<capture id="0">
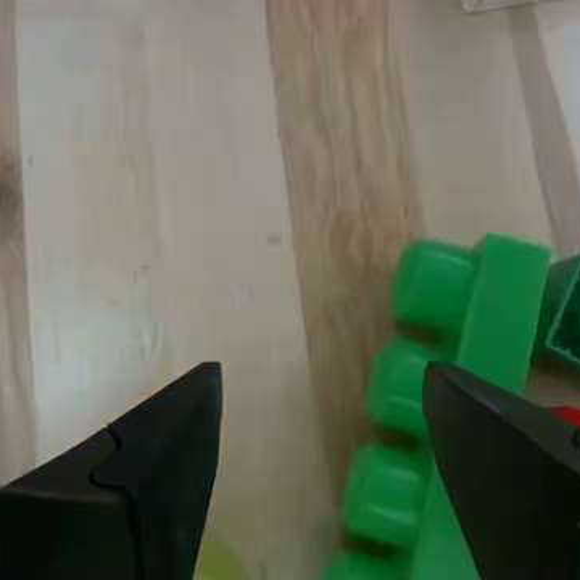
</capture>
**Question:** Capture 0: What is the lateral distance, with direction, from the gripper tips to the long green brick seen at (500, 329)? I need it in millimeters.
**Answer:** Right 49 millimetres

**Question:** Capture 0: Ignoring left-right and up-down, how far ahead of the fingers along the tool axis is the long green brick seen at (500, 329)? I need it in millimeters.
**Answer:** 35 millimetres

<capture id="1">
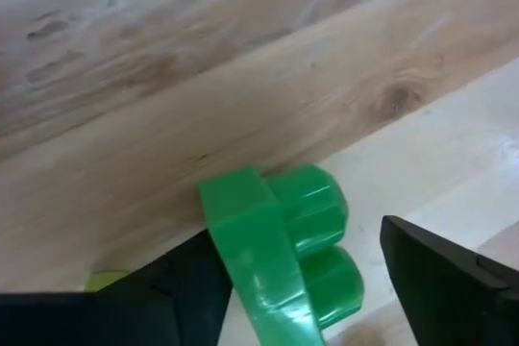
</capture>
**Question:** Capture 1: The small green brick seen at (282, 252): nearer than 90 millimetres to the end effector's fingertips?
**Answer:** Yes

